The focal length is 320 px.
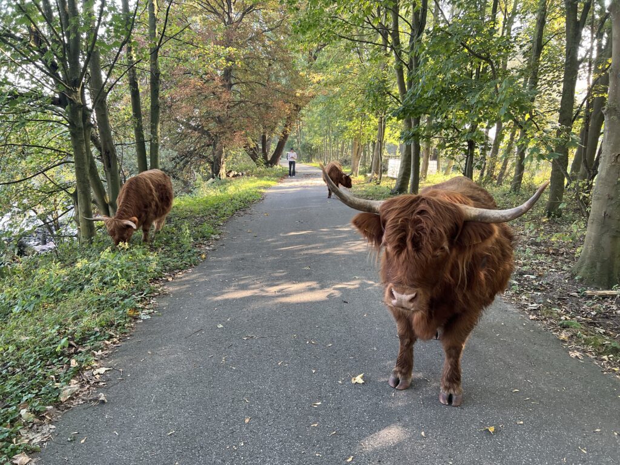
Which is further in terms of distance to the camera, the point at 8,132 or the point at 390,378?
the point at 8,132

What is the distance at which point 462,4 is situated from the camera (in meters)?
7.53

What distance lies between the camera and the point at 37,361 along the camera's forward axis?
326cm

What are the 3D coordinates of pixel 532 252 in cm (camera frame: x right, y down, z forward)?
(432, 39, 626)

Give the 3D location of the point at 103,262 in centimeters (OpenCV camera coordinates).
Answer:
(-361, 53, 566)

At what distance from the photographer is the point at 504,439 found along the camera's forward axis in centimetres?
243

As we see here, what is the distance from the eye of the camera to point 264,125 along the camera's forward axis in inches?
811

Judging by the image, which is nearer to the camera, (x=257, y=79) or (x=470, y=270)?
(x=470, y=270)

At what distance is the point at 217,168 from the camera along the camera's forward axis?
2211 centimetres

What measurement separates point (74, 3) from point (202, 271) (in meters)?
6.59

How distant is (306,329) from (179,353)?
1.47 m

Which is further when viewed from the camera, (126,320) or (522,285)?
(522,285)

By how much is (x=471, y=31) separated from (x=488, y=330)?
248 inches

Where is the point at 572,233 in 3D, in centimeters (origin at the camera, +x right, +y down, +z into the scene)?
(553, 2, 680)

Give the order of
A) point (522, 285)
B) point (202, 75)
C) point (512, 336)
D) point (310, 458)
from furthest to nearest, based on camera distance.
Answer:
point (202, 75) → point (522, 285) → point (512, 336) → point (310, 458)

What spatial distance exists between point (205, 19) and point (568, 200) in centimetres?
1934

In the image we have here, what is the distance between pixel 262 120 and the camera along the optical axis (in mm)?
19891

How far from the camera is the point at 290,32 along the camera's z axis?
18.7 m

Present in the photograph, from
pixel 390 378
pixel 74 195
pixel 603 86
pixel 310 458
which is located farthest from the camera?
pixel 74 195

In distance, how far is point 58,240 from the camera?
10789mm

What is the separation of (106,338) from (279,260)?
346 centimetres

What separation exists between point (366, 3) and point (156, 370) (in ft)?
34.9

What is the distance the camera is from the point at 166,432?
99.3 inches
